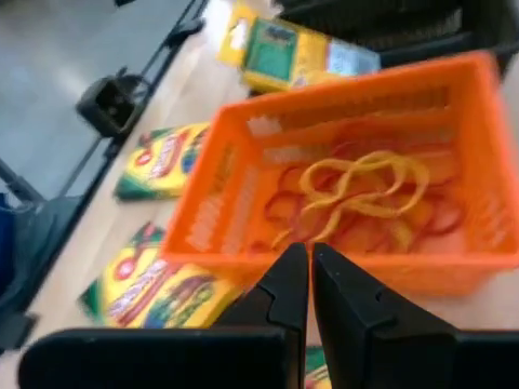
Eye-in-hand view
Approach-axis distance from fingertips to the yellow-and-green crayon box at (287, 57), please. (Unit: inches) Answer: About 7.8 inches.
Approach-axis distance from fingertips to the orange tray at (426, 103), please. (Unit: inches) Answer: About 4.3 inches.
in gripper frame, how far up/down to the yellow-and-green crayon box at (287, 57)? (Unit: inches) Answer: Up 2.4 inches.
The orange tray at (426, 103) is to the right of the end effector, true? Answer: Yes.
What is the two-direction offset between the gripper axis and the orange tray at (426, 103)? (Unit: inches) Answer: Right 3.0 inches, then up 1.4 inches.
